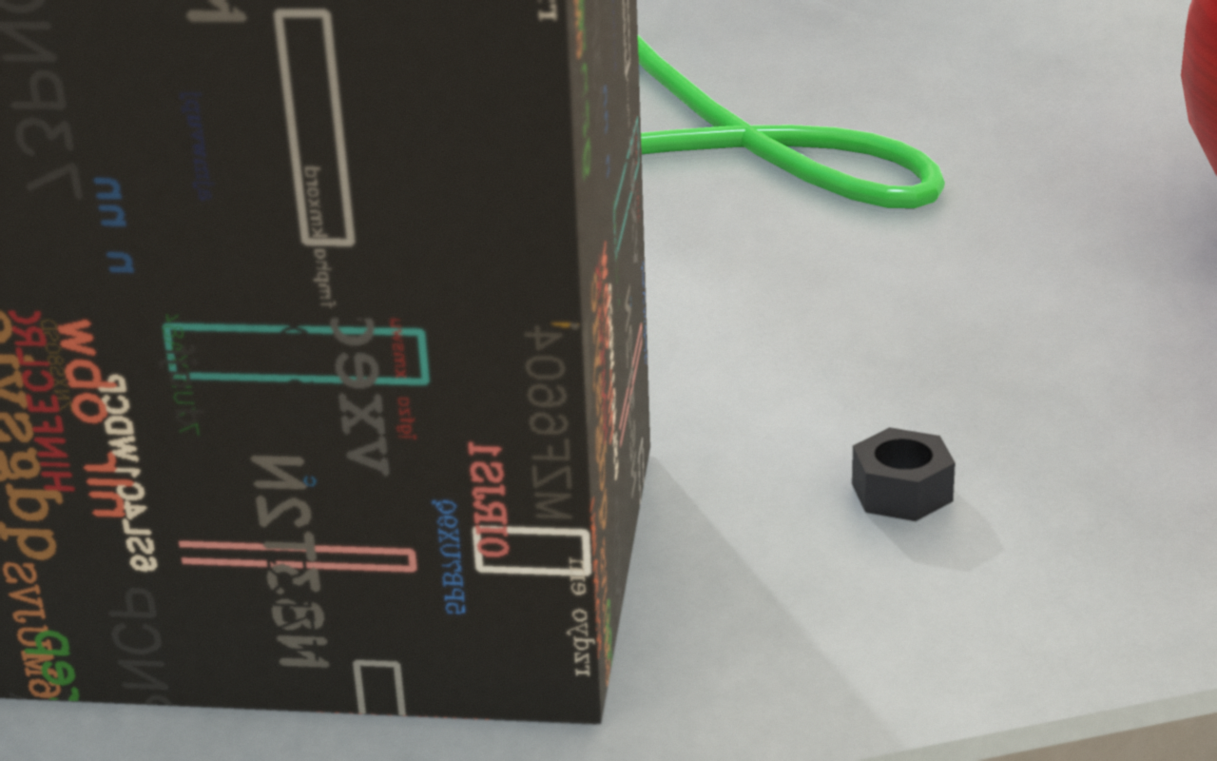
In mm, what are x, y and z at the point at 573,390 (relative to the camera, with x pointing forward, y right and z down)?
(232, -4, 1)

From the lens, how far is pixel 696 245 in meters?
0.369

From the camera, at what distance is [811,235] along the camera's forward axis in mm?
371

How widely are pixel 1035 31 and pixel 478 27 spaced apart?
0.266 m

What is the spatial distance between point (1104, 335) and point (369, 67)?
16.1cm

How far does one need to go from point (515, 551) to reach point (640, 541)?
0.161 ft

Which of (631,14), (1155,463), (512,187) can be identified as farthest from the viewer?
(1155,463)

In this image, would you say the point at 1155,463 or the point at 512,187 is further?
the point at 1155,463

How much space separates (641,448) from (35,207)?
0.100 metres

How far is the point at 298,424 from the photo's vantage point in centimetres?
23.8

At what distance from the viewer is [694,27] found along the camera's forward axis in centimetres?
46.3

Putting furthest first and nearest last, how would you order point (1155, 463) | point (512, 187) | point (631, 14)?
point (1155, 463)
point (631, 14)
point (512, 187)

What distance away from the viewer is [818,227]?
14.71 inches

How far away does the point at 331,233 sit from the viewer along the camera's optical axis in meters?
0.225

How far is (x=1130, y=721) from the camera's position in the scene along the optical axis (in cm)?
25.5

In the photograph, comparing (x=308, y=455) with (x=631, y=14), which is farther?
(x=631, y=14)

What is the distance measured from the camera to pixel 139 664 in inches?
10.19

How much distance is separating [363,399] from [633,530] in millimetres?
64

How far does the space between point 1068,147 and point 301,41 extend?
0.220 metres

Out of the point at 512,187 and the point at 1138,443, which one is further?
the point at 1138,443

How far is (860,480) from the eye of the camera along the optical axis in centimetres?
29.4

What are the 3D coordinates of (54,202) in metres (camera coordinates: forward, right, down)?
(0.227, -0.060, -0.019)

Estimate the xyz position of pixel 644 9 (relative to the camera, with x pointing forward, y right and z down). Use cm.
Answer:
(47.4, 0.8, -8.4)
